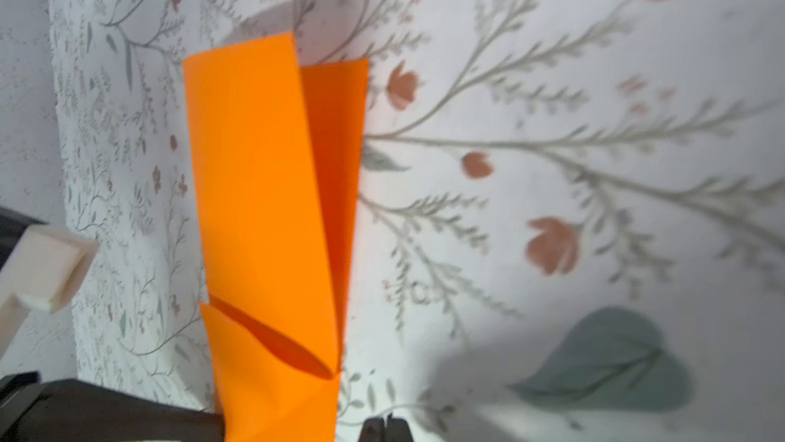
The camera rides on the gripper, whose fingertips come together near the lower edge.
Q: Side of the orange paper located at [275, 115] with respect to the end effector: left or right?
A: left
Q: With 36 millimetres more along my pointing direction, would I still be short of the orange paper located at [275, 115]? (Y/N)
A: Y
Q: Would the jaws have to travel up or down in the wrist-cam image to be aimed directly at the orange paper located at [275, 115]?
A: up
